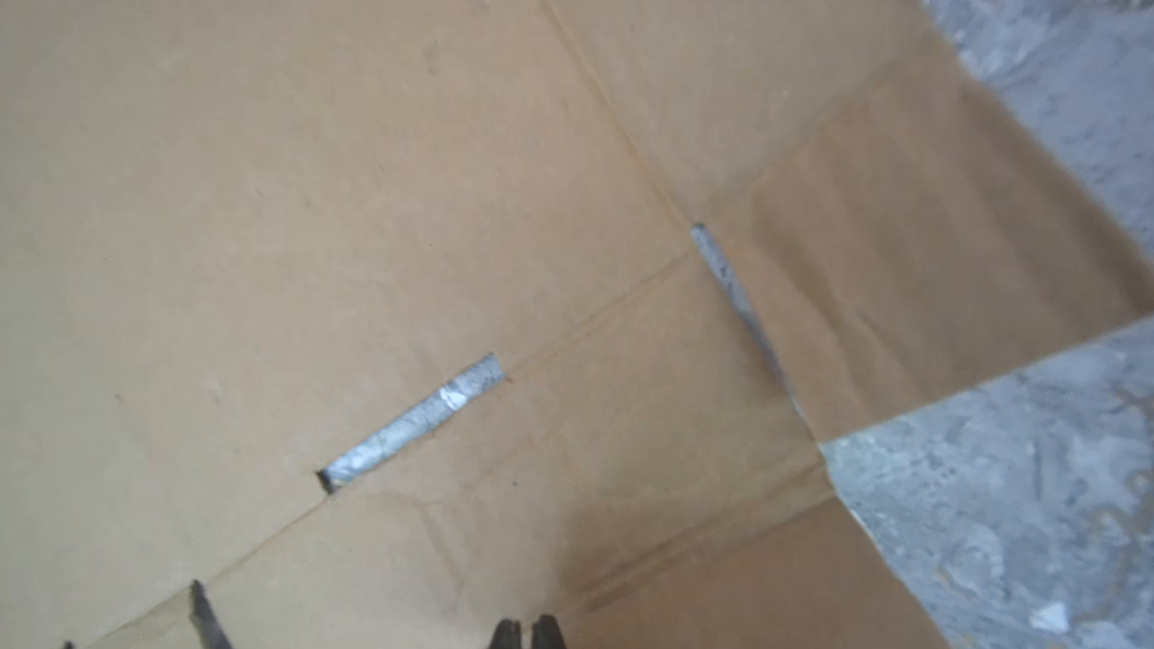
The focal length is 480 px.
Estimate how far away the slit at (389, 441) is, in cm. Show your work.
Physical size ≈ 5.7 cm
Edges: (323, 487), (500, 365)
Size in the image = √((500 − 323)² + (487 − 365)²) = 215 px
Depth = focal length × physical size / size in the image = 480 × 5.7 / 215 = 12.7 cm
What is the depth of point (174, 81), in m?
0.130
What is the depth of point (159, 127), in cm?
13.1
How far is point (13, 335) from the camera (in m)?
0.147
